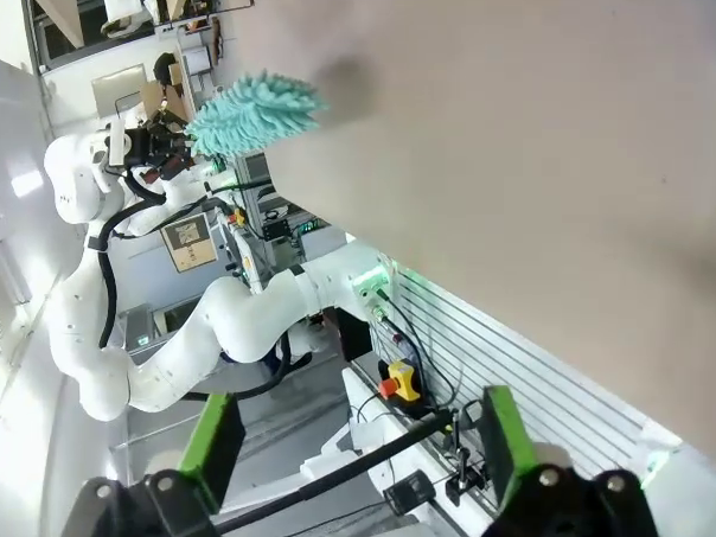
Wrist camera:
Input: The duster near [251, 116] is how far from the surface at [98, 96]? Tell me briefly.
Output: My estimate is 562.9 cm.
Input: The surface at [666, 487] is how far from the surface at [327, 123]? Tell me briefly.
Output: My estimate is 64.5 cm.
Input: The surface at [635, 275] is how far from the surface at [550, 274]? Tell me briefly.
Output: My estimate is 8.5 cm.
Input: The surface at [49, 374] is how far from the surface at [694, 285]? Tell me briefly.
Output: My estimate is 367.1 cm.
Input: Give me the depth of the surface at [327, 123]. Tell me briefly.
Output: The depth is 61.1 cm.
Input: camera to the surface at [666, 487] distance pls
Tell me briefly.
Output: Looks like 31.8 cm.
